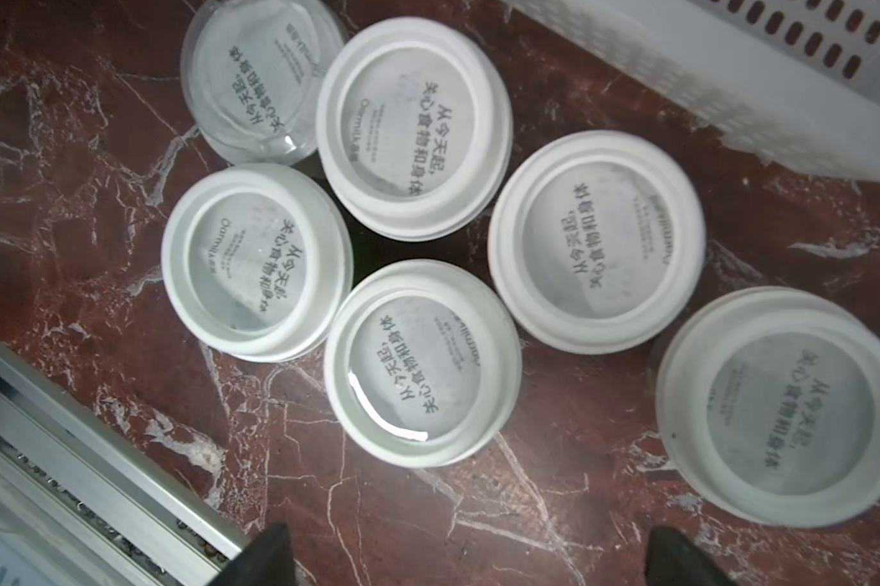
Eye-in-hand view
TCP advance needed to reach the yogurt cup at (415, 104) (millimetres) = 107
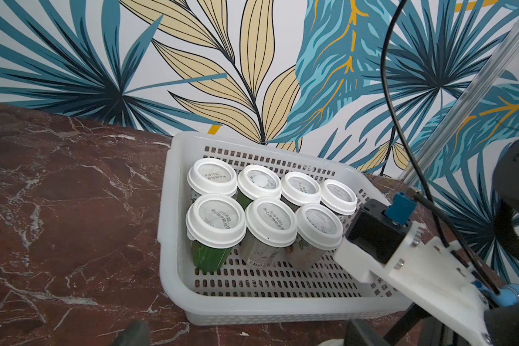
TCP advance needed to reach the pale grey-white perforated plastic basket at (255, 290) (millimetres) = 174
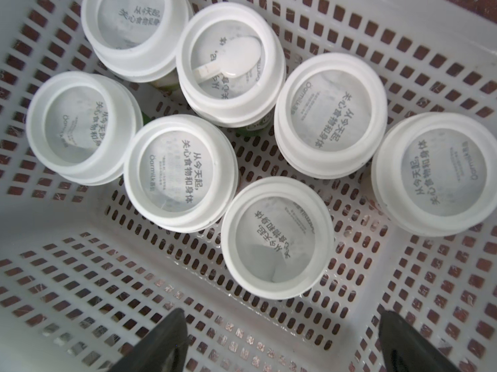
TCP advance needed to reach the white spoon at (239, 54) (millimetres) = 105
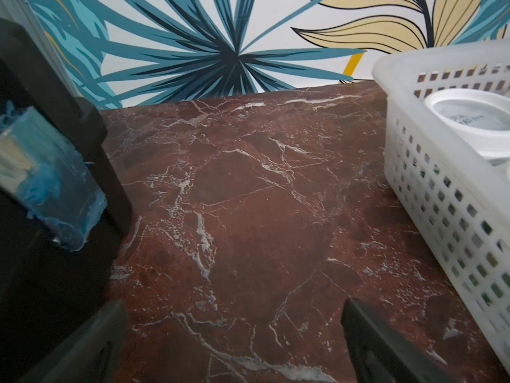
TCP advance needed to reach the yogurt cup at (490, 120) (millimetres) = 103
